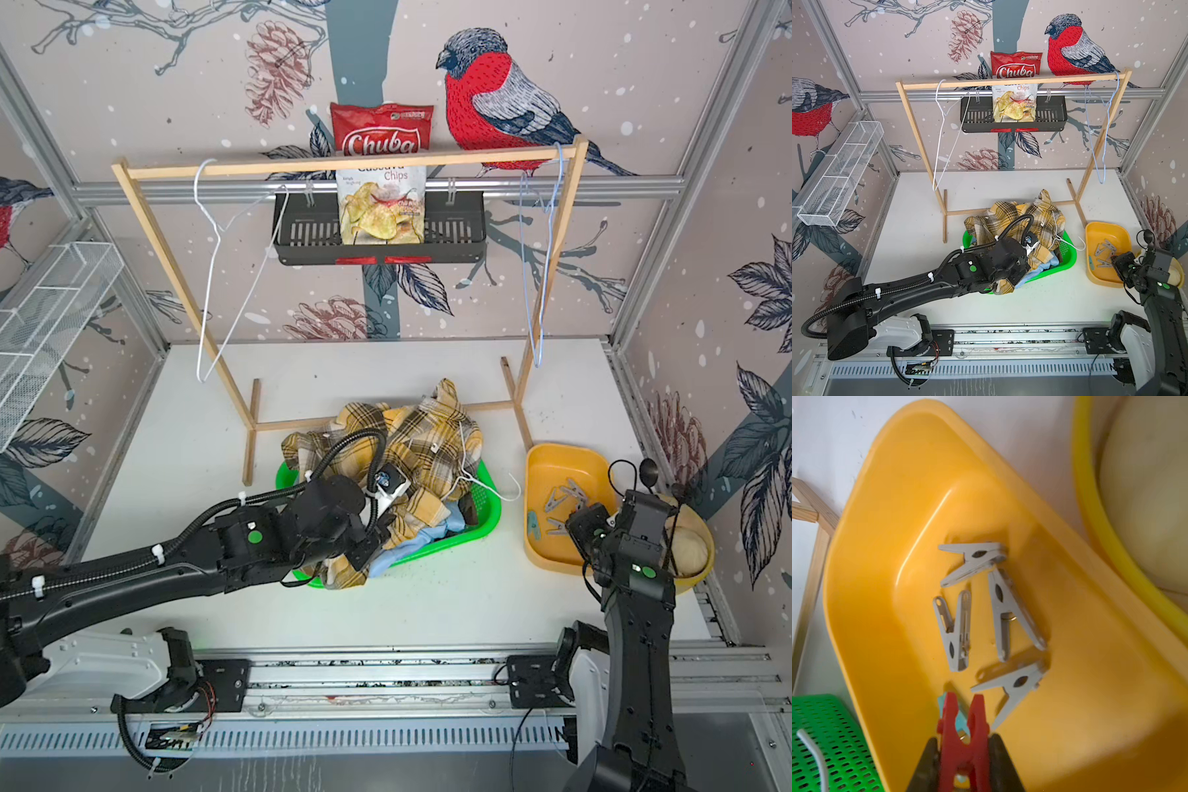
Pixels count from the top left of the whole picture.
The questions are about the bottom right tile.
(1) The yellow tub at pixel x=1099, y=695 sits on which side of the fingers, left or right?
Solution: Right.
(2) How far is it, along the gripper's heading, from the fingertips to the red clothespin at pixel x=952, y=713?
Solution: 7 mm.
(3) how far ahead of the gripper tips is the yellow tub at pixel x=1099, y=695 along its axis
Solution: 36 mm.
